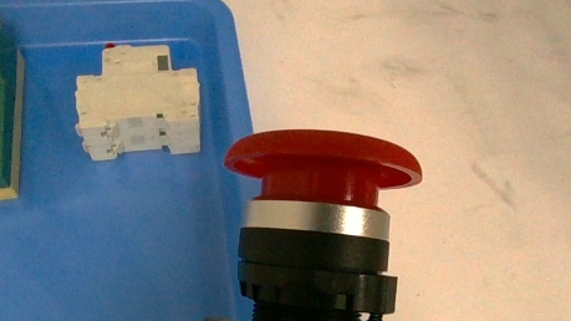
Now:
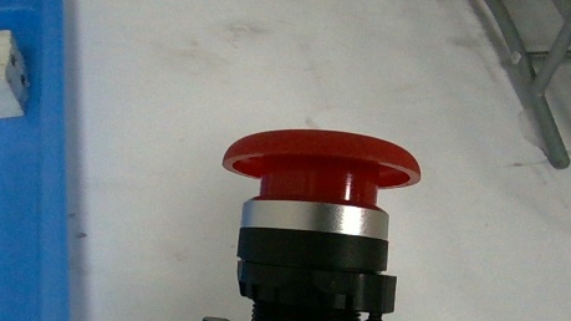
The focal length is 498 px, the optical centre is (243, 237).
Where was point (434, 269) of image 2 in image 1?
out of view
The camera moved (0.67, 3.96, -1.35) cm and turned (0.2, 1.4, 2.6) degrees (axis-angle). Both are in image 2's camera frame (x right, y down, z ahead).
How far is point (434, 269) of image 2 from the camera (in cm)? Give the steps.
Same point in image 1: out of view, so can't triangulate
Depth ≈ 31.2 cm
